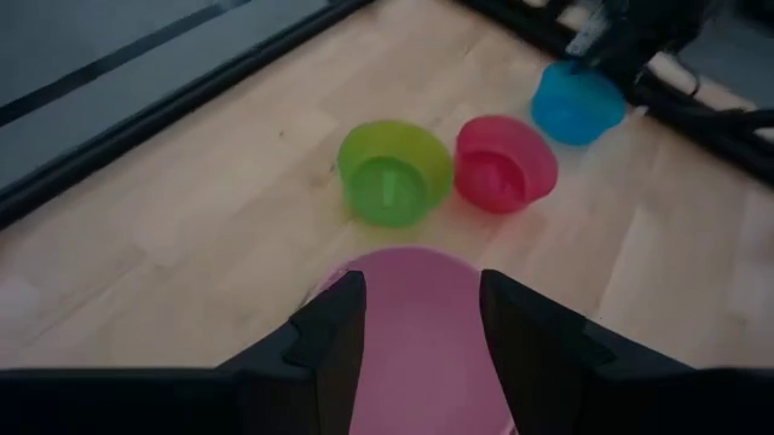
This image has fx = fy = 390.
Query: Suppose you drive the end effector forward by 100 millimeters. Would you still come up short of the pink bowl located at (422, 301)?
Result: yep
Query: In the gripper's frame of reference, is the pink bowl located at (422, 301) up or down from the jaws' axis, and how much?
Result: down by 122 millimeters
